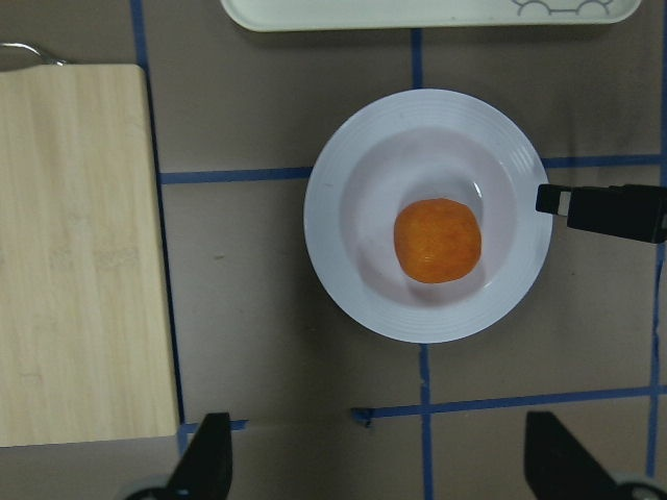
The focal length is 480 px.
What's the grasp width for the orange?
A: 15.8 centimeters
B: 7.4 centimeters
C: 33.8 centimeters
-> B
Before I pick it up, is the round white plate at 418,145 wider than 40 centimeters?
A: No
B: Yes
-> A
